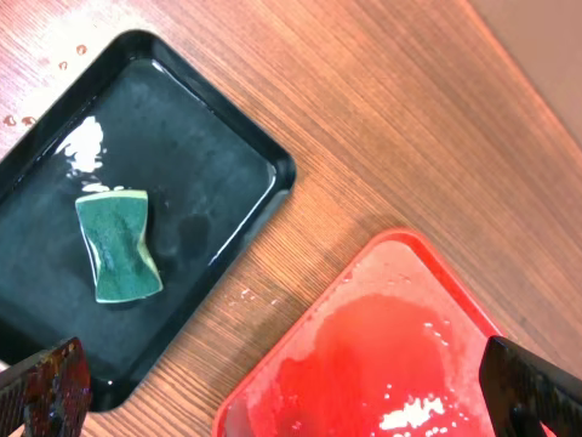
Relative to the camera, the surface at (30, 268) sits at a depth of 323 millimetres.
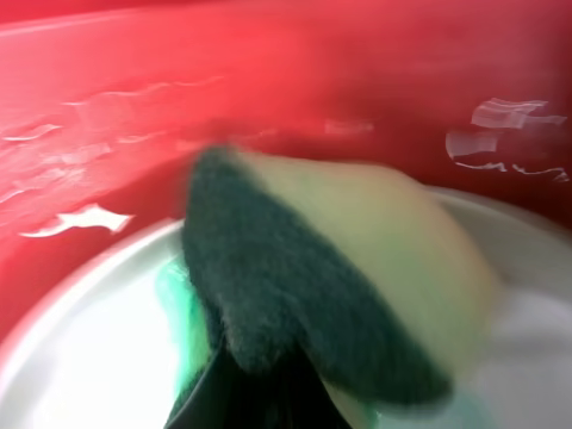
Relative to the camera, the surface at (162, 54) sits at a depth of 93 millimetres.
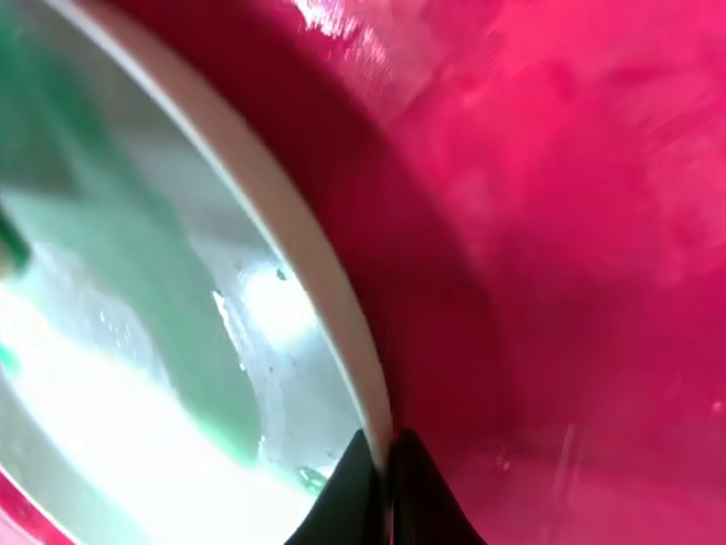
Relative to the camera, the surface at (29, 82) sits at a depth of 100 millimetres.
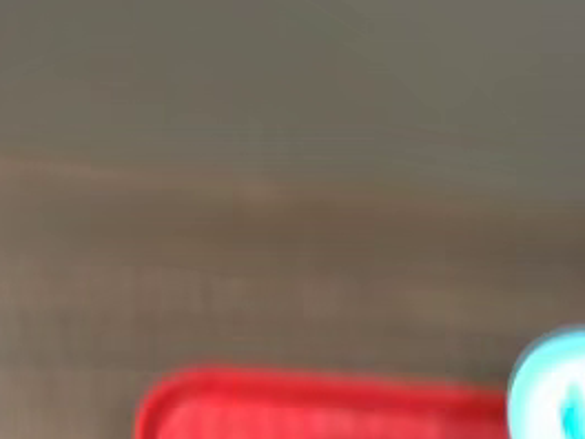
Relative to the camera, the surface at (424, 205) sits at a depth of 678 millimetres.
